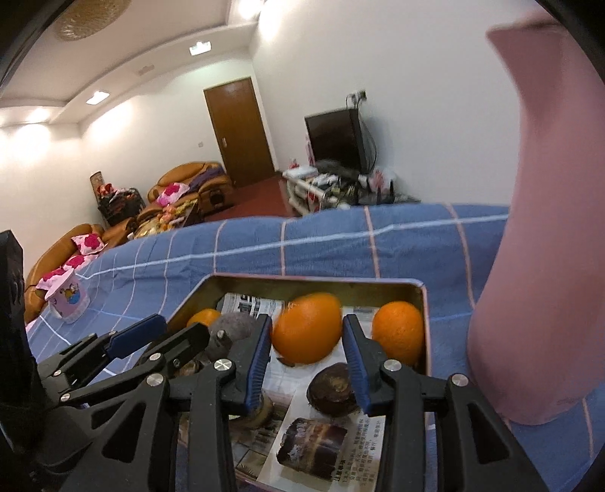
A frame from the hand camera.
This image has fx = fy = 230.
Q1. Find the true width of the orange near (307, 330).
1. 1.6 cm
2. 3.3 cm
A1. 2.

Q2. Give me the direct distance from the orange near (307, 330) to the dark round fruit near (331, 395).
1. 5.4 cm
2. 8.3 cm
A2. 1.

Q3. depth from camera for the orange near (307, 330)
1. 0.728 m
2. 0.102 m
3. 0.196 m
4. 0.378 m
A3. 2.

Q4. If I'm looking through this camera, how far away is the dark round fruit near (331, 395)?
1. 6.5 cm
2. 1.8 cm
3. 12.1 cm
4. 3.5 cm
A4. 3.

